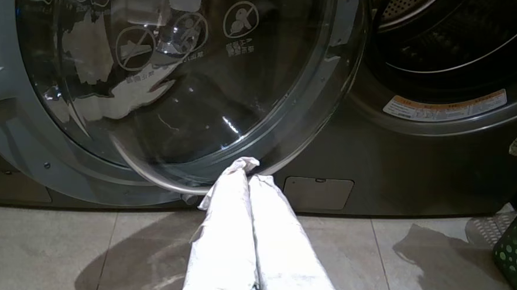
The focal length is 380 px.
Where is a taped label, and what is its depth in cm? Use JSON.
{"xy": [421, 111], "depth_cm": 77.7}
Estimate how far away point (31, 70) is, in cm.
38.7
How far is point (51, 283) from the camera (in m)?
0.87
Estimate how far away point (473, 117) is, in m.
0.78
